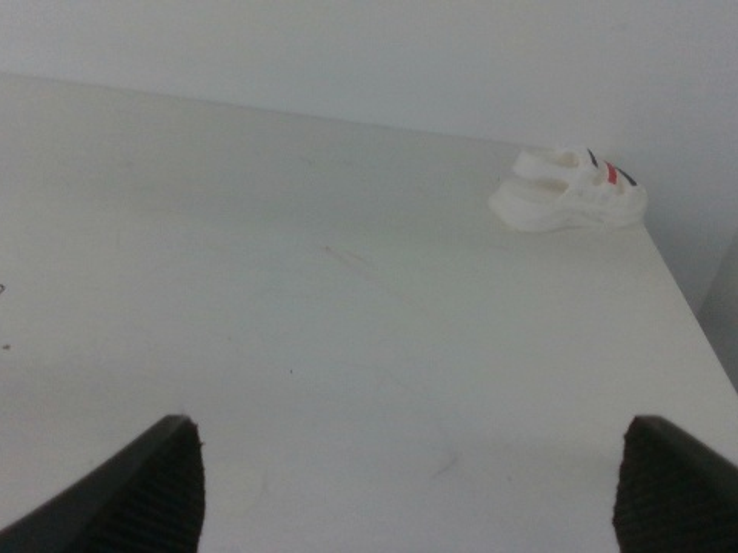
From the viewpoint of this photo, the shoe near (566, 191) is 49 cm away.
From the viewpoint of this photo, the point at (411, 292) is 42 cm away.
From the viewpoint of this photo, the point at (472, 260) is 46 cm away.
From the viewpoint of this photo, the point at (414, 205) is 52 cm away.
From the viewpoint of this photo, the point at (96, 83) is 62 cm away.
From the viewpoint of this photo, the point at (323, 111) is 63 cm away.
